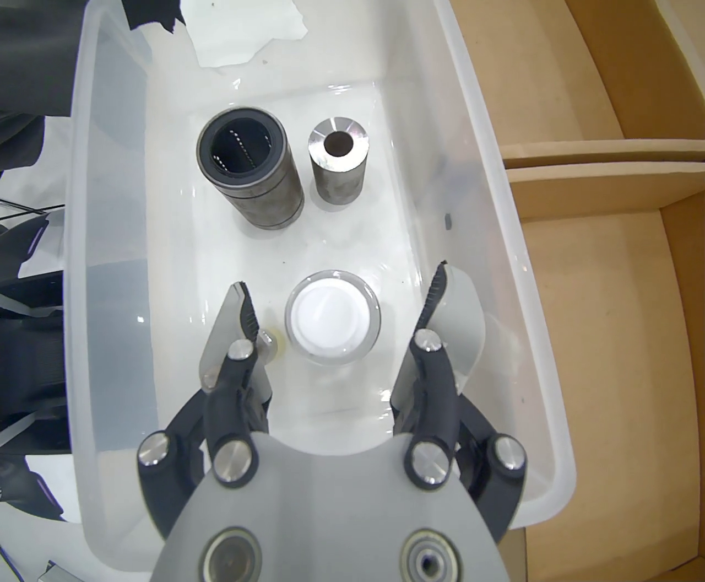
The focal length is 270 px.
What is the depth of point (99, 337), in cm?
11.2
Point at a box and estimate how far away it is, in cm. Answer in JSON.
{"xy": [607, 330], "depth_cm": 19.2}
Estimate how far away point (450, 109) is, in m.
0.130
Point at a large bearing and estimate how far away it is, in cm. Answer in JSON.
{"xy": [258, 182], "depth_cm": 14.0}
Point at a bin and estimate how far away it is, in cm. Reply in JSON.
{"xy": [484, 164], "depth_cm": 11.1}
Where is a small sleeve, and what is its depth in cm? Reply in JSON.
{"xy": [336, 170], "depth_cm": 16.0}
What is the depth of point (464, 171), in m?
0.128
